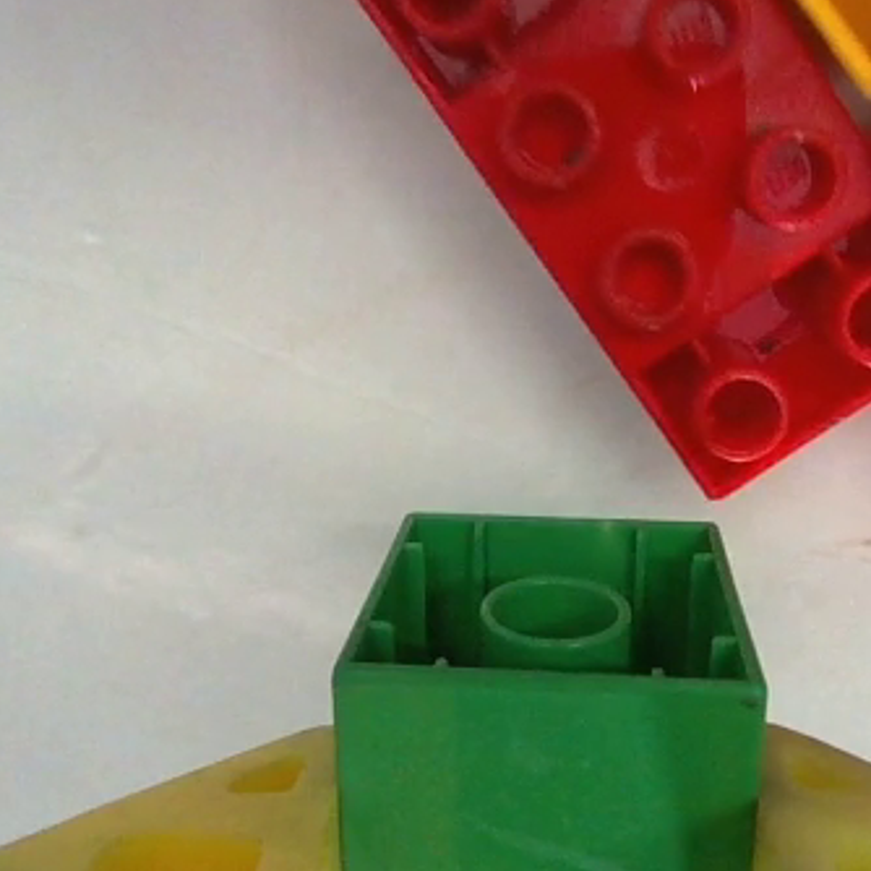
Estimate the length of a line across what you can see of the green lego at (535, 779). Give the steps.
Physical span ≈ 3.0 cm
Edge pixels: (340, 779), (760, 779)
Span in pixels = 760 - 340 = 420 px
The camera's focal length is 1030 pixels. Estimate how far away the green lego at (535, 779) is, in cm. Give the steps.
Depth = focal length × physical span / span in pixels = 1030 × 3.0 / 420 = 7.4 cm
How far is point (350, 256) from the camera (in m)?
0.12
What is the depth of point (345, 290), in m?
0.12
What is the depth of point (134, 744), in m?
0.14
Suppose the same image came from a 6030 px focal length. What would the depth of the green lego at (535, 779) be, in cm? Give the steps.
Depth = focal length × physical span / span in pixels = 6030 × 3.0 / 420 = 43.1 cm
